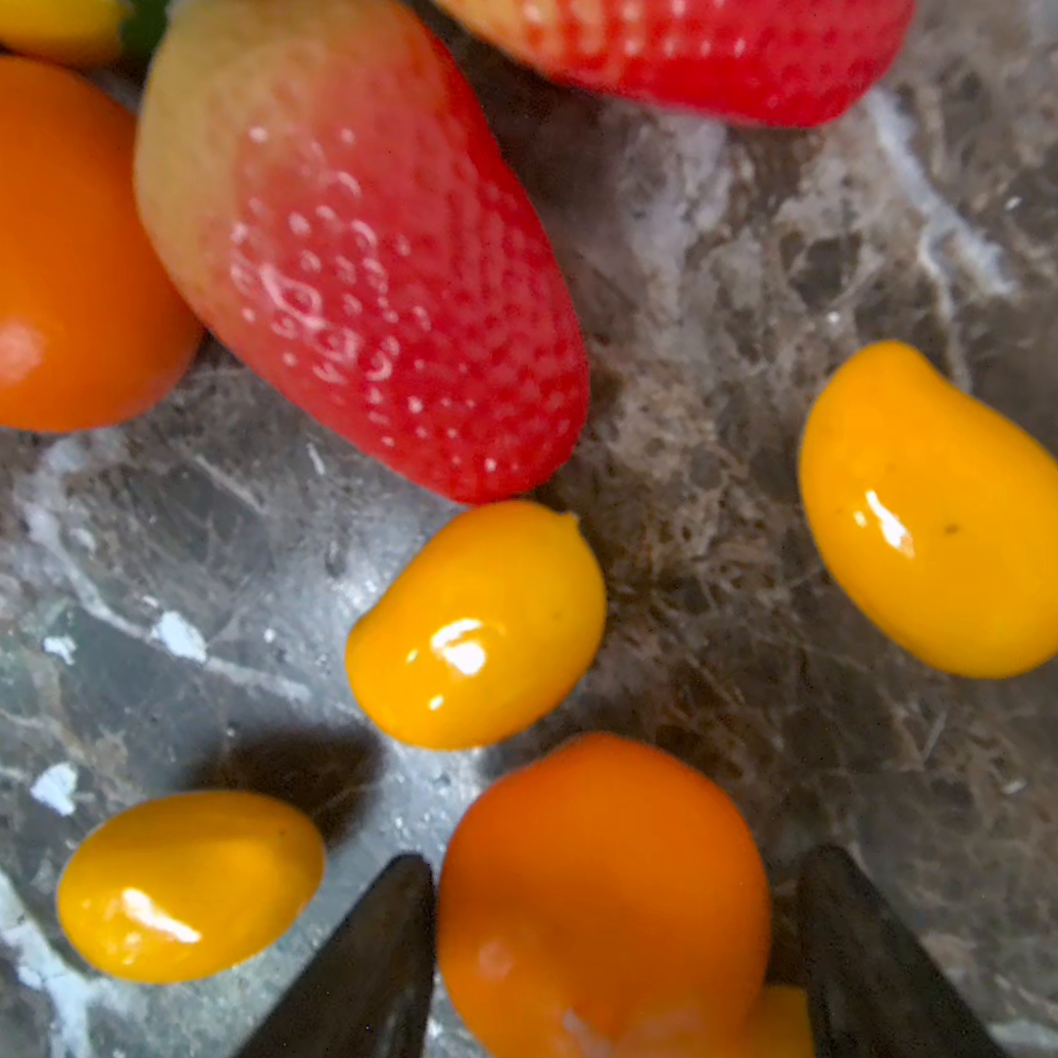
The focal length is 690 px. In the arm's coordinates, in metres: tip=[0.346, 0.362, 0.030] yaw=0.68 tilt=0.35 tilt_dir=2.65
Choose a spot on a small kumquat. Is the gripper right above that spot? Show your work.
Small kumquat: at (742, 1056)
Where the gripper would land: (611, 887)
Gap right in the image: about 0.018 m
Gap up in the image: about -0.016 m
Image right, in the arm's axes = (cos(yaw), sin(yaw)) = (cos(0.68), sin(0.68)) = (0.778, 0.629)
Image up, in the arm's axes = (-sin(yaw), cos(yaw)) = (-0.629, 0.778)
Move = gap right * image right + gap up * image up = 0.018 * (0.778, 0.629) + (-0.016) * (-0.629, 0.778) = (0.024, -0.001) m
Target = tip + move = (0.346, 0.362) + (0.024, -0.001) = (0.370, 0.361) m
Distance to move = sqrt(0.024^2 + (-0.001)^2) = 0.024 m
Lined up (within 0.02 m)? 0.024 >= 0.02, so no
